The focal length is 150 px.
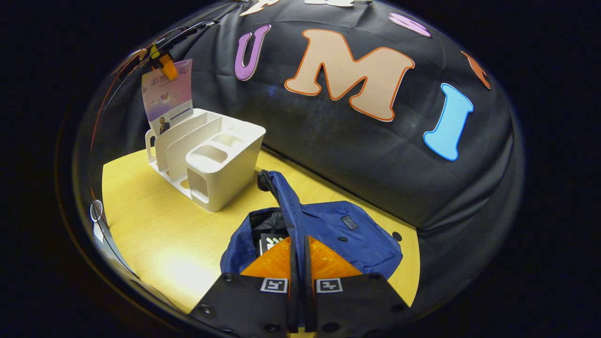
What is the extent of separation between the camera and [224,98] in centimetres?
52.0

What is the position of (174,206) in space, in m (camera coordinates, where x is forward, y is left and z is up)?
(0.271, 0.317, -0.095)

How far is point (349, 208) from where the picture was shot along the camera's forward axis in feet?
1.39

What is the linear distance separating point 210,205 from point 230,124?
0.988 ft

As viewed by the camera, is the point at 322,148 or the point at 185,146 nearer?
the point at 185,146

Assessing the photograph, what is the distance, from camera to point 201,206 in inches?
12.30

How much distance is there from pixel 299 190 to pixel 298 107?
0.34 metres

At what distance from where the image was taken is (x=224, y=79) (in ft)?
1.52

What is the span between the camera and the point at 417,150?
0.38 meters

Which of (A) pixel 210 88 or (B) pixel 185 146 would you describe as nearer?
(B) pixel 185 146

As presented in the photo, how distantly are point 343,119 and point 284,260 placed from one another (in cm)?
46.0

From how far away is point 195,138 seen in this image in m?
0.36

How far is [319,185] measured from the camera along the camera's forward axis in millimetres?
593

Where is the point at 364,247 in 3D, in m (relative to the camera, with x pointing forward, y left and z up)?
(0.315, -0.161, -0.213)

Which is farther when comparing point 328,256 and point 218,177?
point 218,177

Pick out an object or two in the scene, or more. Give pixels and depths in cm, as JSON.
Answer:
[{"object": "open schoolbag", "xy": [347, 239], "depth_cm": 33.0}]

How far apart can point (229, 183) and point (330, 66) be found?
0.47 m

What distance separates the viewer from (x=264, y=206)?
0.41m
